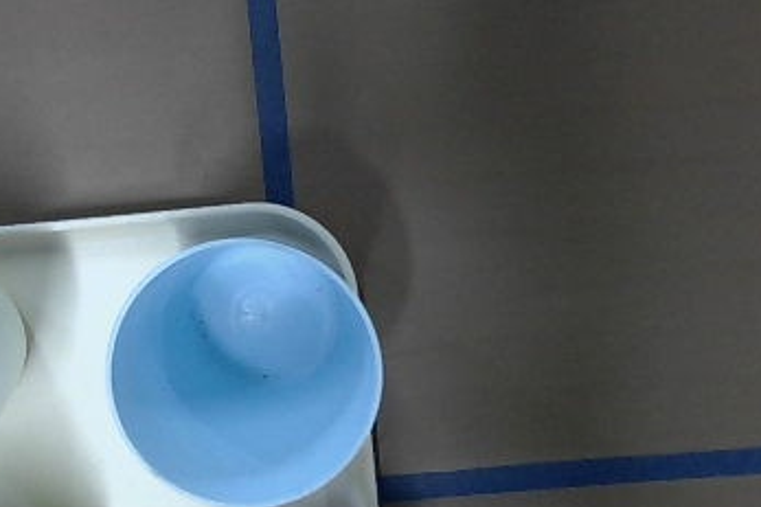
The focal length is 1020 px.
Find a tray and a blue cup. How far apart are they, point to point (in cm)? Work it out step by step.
Tray: pixel (55, 497), depth ≈ 37.4 cm
Blue cup: pixel (244, 345), depth ≈ 36.6 cm
Difference in the image plane ≈ 9.0 cm
Depth difference = 37.4 - 36.6 = 0.8 cm
Distance = sqrt(difference in the image plane^2 + depth difference^2) = sqrt(9.0^2 + 0.8^2) = 9.0 cm
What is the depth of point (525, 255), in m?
0.362
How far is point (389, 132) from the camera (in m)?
0.357
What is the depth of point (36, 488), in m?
0.374
